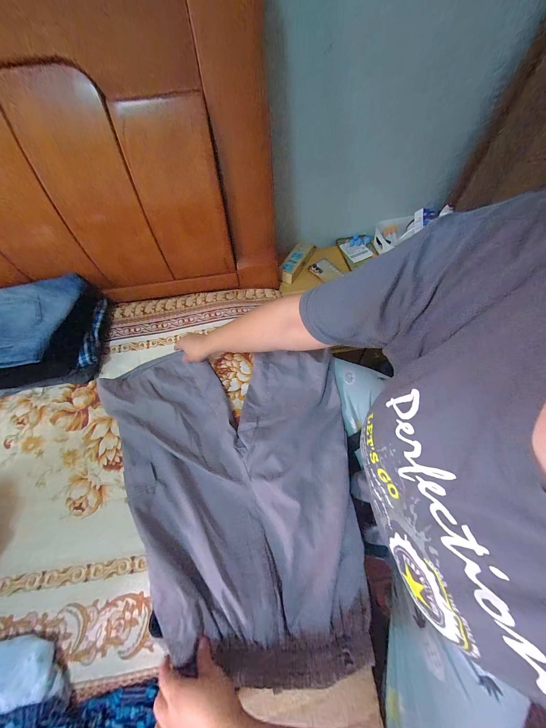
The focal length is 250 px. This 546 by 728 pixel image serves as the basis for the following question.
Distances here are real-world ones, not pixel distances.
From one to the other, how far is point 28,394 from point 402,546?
31.34 inches

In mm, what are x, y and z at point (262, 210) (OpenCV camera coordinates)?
(-28, -411, 658)

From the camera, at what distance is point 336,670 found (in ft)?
1.129

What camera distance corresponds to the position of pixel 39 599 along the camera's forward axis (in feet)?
1.351

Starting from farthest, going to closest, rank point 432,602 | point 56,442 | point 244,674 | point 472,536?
point 56,442, point 244,674, point 432,602, point 472,536

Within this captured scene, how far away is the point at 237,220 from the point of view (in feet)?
2.155

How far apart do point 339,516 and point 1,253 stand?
0.947 metres

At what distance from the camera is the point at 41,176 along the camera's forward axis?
49.0cm

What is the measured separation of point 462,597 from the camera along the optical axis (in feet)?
0.641

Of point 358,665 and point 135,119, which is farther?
point 135,119

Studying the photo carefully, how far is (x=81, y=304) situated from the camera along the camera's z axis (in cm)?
61.5

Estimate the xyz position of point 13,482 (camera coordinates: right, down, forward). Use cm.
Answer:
(-52.9, 24.3, 50.3)

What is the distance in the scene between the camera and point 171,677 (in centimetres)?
31.9

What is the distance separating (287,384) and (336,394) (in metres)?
0.113

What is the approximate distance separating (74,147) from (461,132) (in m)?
0.912

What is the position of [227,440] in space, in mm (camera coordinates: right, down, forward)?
(-93, 157, 504)

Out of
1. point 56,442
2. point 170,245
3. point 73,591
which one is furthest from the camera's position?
point 170,245

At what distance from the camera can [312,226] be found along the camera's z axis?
82.7cm

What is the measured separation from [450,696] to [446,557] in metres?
0.340

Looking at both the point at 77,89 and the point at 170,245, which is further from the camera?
the point at 170,245

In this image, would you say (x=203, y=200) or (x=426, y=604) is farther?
(x=203, y=200)

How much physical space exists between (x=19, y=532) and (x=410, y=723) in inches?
27.99

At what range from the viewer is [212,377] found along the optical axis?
592 mm
